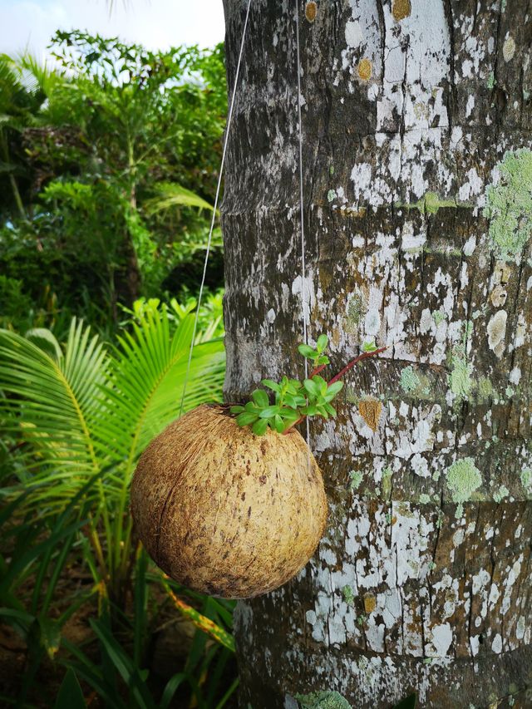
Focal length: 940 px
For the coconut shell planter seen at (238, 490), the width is 121 millimeters.
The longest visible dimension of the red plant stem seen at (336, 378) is 90 millimeters.
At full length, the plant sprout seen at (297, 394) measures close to 103 millimeters.
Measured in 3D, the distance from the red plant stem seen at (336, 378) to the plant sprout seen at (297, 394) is 44 millimeters.
